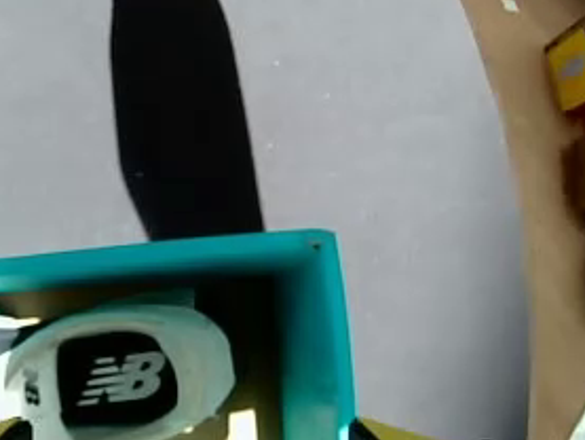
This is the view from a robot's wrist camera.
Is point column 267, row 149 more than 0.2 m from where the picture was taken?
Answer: Yes
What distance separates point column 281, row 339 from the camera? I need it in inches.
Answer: Approximately 11.7 in
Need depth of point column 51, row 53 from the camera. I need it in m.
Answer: Approximately 0.314 m
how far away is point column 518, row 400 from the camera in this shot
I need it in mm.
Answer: Approximately 356 mm
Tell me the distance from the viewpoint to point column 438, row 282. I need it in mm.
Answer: Approximately 351 mm
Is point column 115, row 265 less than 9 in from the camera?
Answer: Yes
